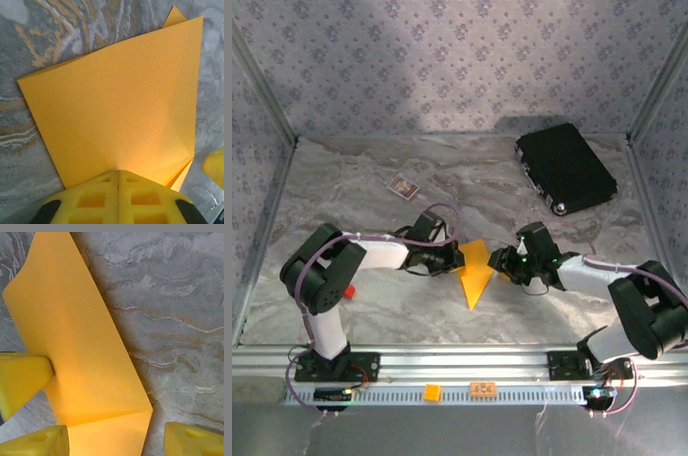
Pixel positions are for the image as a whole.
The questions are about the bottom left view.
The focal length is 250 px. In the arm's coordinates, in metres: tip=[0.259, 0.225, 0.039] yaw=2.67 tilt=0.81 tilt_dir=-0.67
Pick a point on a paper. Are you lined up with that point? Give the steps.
Paper: at (81, 353)
Spot straight below the gripper: (154, 410)
Offset right in the image ~ -0.046 m
Offset up in the image ~ 0.016 m
Image right, in the arm's axes = (cos(yaw), sin(yaw)) = (cos(2.67), sin(2.67)) = (-0.891, 0.454)
Image up, in the arm's axes = (-sin(yaw), cos(yaw)) = (-0.454, -0.891)
Move = offset right * image right + offset up * image up = -0.046 * (-0.891, 0.454) + 0.016 * (-0.454, -0.891) = (0.034, -0.035) m
New position = tip + move = (0.259, 0.225) + (0.034, -0.035) = (0.293, 0.190) m
Distance to move = sqrt(0.034**2 + (-0.035)**2) = 0.049 m
Lined up (within 0.02 m)? 0.049 >= 0.02, so no
